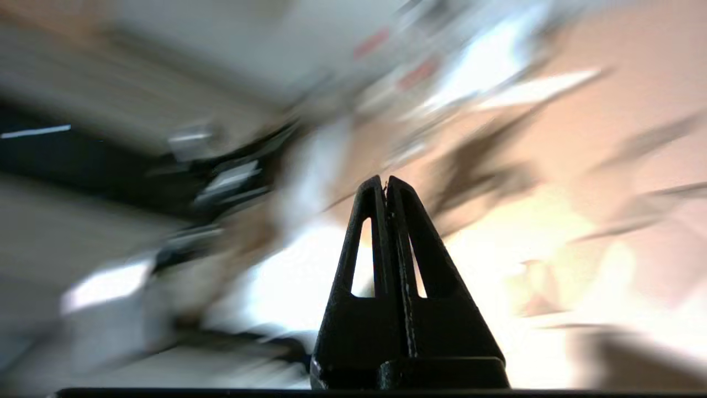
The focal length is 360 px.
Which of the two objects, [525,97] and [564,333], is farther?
[525,97]

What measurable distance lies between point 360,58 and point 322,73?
0.519 feet

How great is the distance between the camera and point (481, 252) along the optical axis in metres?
0.563

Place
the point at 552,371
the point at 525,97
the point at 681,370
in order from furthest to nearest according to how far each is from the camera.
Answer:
the point at 525,97
the point at 552,371
the point at 681,370

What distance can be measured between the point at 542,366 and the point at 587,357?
0.179 feet

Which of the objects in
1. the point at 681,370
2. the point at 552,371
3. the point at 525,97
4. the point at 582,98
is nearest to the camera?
the point at 681,370

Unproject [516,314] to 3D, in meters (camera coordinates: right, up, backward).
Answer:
(0.214, -0.151, -0.470)

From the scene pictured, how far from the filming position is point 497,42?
0.649m

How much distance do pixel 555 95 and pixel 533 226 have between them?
20.4 centimetres

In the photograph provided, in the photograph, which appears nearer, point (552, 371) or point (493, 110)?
point (552, 371)

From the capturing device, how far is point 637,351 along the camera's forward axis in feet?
1.118

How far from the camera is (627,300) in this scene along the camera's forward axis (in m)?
0.363

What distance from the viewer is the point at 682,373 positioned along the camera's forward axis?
0.309 m

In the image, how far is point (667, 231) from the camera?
35.3 cm

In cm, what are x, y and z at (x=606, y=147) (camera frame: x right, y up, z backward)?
(31.1, 6.4, -43.7)

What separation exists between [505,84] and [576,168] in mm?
240

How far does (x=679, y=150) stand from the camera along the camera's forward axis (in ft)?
1.206

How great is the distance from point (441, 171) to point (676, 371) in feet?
1.576

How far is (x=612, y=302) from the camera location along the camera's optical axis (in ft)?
1.229

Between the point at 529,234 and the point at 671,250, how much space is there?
163 millimetres

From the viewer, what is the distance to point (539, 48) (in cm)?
59.7

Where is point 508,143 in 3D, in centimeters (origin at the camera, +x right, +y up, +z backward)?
(25.4, 9.3, -58.7)
